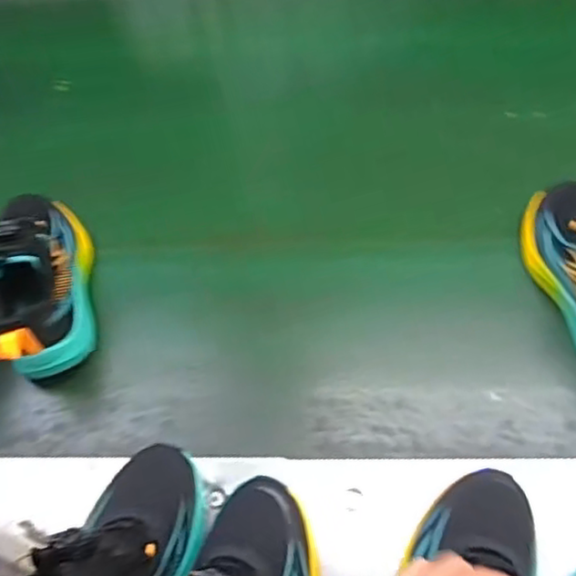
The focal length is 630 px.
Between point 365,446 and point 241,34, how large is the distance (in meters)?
0.77

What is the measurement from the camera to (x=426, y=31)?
1.01 m

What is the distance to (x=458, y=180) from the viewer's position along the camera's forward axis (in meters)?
1.08

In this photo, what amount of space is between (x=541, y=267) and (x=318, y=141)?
61.2cm

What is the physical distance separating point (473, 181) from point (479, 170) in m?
0.02

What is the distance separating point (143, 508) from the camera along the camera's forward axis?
45.7 centimetres

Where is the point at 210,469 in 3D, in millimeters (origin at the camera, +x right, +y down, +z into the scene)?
(-62, 144, 517)

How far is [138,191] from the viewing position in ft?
3.46

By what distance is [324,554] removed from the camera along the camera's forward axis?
1.590 feet

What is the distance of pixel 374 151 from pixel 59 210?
60.6cm

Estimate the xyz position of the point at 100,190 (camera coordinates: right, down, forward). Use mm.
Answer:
(-299, -156, 1017)

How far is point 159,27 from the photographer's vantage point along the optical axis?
1015 mm

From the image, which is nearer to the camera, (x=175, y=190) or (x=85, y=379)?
(x=85, y=379)

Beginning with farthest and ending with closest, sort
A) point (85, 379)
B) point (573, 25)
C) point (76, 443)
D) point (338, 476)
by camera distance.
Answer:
1. point (573, 25)
2. point (85, 379)
3. point (76, 443)
4. point (338, 476)

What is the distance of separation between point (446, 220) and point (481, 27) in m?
0.33

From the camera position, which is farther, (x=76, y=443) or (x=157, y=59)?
(x=157, y=59)

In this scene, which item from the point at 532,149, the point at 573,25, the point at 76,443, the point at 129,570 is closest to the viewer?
the point at 129,570

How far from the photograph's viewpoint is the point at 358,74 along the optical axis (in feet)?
3.52

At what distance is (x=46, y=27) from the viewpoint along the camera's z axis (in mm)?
924

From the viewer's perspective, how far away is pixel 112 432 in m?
0.57

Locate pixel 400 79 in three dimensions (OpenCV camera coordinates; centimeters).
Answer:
(19.3, -35.7, 105.8)

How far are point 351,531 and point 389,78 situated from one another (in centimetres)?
80.0

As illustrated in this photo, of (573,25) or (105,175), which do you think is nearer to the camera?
(573,25)
